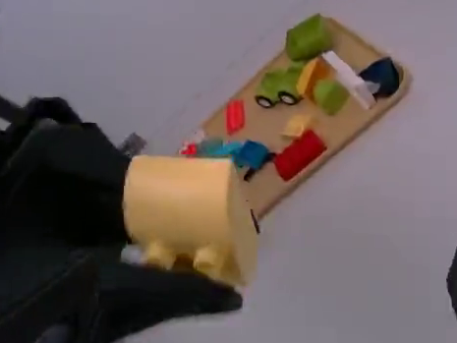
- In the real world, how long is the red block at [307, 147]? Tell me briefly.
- The maximum extent of the red block at [307, 147] is roughly 6.5 cm.
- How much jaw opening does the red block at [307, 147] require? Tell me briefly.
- The true width of the red block at [307, 147] is 3.3 cm.
